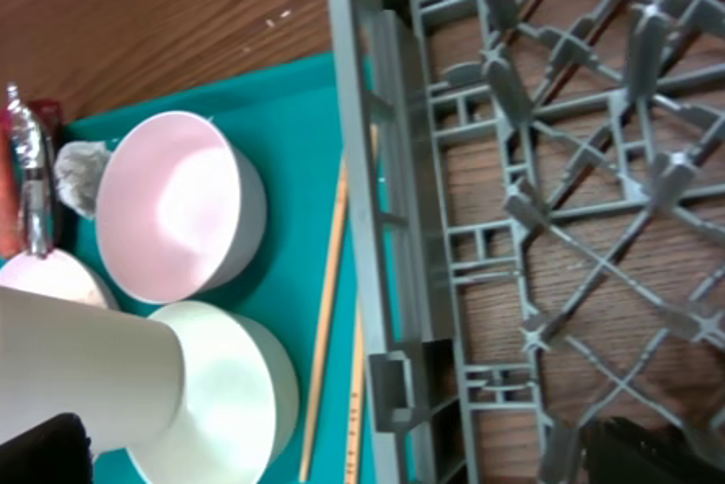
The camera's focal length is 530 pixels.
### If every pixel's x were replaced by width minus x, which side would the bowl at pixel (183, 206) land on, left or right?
right

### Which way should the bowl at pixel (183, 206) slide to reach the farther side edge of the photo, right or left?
right

